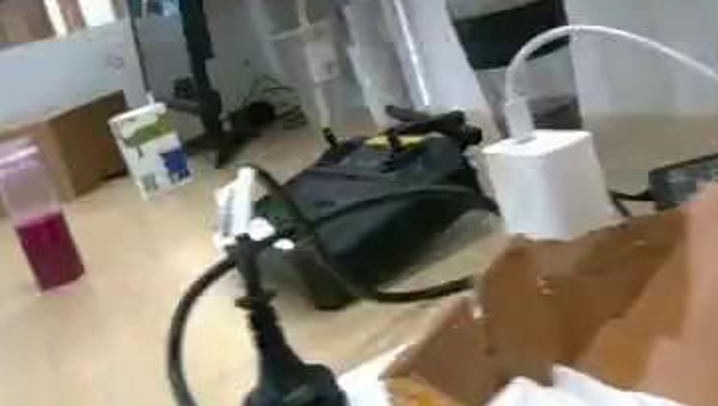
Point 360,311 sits 499 mm from the camera.
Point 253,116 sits 1392 mm from the camera.
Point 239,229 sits 329 mm from the camera.
